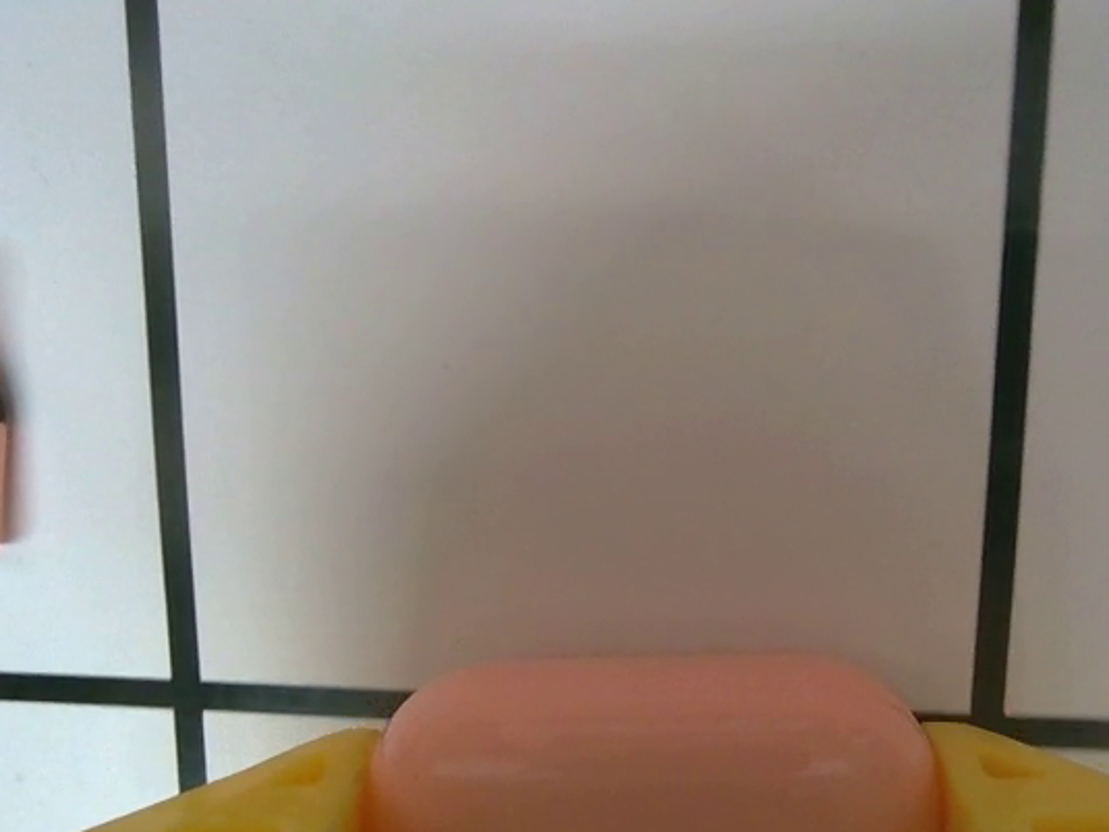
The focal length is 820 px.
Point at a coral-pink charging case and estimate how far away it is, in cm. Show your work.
Pixel: (720, 810)
Edge pixels: (370, 811), (935, 811)
Size in the image = 935 - 370 = 565 px
True size ≈ 5.5 cm
Distance = focal length · true size / size in the image = 820 · 5.5 / 565 = 8.0 cm
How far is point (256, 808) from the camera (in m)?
0.074
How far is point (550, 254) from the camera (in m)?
0.093
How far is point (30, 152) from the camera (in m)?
0.096
